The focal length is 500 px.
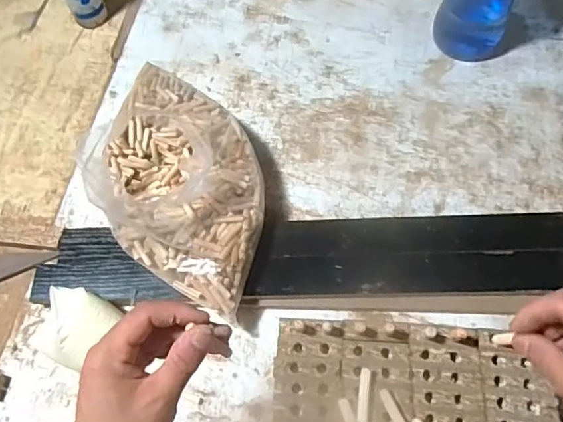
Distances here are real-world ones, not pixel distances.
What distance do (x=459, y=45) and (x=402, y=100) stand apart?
5.03 inches

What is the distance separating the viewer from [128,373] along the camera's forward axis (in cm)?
32.9

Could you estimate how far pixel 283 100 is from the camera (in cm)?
82.3

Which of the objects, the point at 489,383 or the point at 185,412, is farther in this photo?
the point at 185,412

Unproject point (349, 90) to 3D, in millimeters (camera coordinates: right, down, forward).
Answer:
(109, -197, 826)

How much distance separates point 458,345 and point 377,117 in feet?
1.57

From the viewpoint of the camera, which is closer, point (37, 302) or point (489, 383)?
point (489, 383)

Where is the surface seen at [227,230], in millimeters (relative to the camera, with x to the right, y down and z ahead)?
(-70, 25, 638)

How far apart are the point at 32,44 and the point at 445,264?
2.631 feet

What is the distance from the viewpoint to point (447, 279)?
648 mm

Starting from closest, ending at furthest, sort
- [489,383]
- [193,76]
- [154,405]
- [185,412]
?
[154,405] < [489,383] < [185,412] < [193,76]

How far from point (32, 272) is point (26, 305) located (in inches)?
1.79

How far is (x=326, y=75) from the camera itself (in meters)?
0.84

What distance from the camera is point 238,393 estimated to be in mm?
625

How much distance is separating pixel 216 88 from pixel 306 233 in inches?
12.47

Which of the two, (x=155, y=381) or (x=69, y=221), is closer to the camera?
(x=155, y=381)

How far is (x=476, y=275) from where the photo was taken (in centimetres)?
65.3

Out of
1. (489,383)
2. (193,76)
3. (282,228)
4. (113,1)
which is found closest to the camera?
(489,383)

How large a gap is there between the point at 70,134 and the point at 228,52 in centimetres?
30.2

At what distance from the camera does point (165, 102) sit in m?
0.72

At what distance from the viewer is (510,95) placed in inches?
31.65

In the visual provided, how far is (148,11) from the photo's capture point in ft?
3.02

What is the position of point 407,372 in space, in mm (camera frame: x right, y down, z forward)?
(93, 120, 381)
